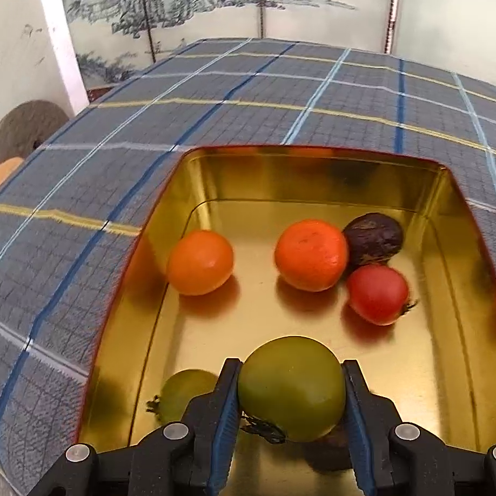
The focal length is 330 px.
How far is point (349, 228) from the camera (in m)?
0.19
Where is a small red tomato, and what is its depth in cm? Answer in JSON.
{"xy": [376, 287], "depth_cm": 16.2}
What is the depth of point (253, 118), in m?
0.32
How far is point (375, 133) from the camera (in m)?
0.30
